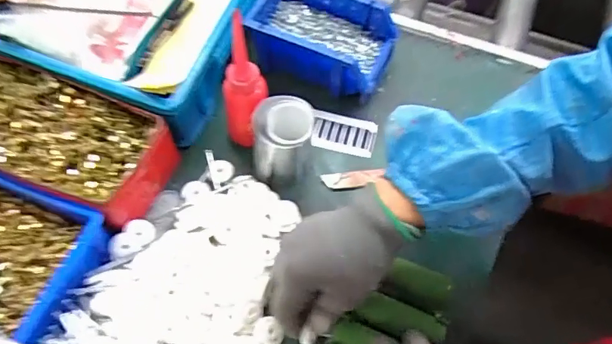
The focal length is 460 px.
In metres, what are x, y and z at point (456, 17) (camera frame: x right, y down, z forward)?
(0.326, -0.334, 1.025)

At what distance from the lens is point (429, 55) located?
0.576m

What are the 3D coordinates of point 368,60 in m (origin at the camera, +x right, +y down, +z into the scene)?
(0.073, -0.130, 0.548)

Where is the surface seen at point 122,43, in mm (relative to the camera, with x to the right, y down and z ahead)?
(-198, -139, 498)

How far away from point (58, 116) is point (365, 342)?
14.72 inches

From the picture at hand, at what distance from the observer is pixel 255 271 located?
431mm

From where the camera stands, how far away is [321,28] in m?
0.565

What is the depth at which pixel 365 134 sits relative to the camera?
53.6 centimetres

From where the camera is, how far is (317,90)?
55.6 centimetres

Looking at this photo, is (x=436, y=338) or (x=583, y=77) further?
(x=436, y=338)

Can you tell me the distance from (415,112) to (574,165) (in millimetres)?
114

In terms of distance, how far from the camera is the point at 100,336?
387 millimetres

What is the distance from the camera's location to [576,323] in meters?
1.325

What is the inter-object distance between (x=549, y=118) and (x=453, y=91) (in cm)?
26.4

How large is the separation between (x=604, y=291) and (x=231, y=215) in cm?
128.7

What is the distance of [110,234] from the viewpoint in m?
0.436

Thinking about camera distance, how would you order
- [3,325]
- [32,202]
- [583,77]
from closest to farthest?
[583,77] < [3,325] < [32,202]

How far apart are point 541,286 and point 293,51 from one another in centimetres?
118.7

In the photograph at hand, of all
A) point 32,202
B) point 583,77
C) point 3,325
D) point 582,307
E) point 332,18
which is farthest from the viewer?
point 582,307

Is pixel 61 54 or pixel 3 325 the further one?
pixel 61 54

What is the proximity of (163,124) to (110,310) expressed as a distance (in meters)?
0.182

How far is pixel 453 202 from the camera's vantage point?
0.328 metres

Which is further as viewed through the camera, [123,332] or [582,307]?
[582,307]
